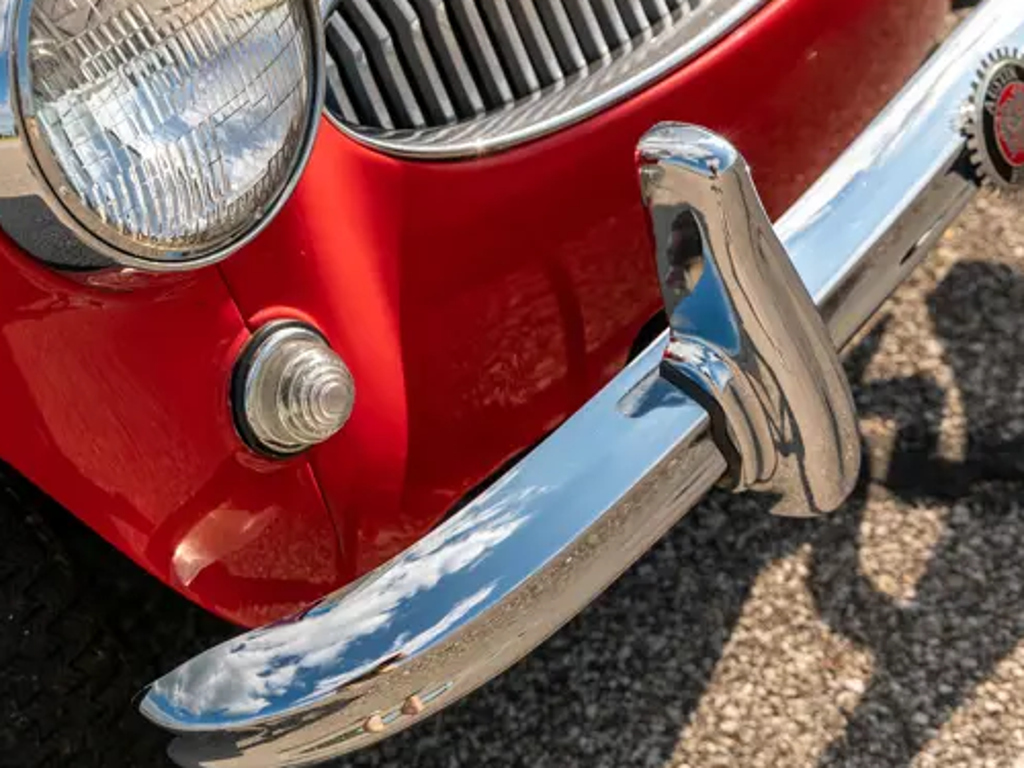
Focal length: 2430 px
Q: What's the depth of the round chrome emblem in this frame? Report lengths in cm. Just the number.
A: 137.0
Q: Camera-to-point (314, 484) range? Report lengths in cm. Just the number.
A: 127.8
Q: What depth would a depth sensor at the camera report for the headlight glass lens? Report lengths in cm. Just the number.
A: 112.4
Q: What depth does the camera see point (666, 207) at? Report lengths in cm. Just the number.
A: 117.0
